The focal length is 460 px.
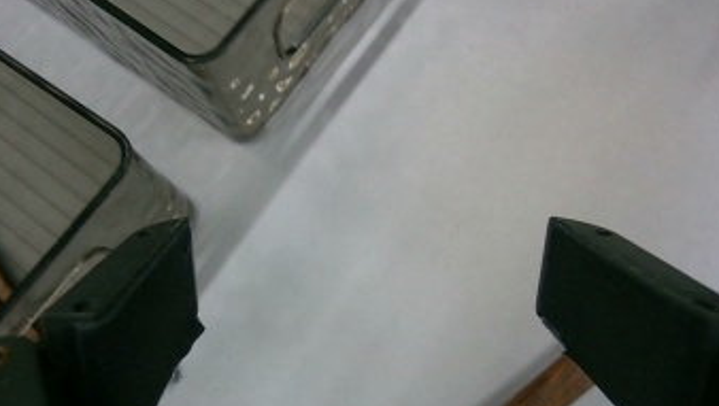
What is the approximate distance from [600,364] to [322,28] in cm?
17.7

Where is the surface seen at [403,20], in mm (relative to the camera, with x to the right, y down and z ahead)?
(22, -93, 237)

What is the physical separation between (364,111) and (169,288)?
0.158m

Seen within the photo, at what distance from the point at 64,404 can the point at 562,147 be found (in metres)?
0.218

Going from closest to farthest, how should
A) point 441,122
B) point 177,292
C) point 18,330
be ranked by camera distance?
1. point 177,292
2. point 18,330
3. point 441,122

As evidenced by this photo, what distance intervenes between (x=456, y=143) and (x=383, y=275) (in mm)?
71

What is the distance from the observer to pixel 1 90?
219 millimetres

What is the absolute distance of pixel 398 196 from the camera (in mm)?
215

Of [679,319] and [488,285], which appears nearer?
[679,319]

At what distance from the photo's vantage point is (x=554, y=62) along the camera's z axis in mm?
233

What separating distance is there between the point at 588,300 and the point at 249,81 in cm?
14.1

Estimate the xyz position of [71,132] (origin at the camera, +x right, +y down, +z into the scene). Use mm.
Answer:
(-140, -34, 215)

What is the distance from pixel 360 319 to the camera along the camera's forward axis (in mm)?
201

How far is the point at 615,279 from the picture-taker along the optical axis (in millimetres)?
80

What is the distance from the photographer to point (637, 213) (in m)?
0.216

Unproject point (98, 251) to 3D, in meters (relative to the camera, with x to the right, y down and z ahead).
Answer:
(-0.088, 0.017, 0.150)

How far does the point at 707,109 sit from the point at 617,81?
0.140ft

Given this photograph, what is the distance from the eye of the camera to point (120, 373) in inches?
2.57

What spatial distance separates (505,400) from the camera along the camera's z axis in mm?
195

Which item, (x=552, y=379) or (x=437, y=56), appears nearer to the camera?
(x=552, y=379)

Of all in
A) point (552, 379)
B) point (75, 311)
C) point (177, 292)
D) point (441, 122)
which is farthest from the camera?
point (441, 122)

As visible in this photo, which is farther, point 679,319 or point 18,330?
point 18,330

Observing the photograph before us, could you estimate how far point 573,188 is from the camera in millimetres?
218
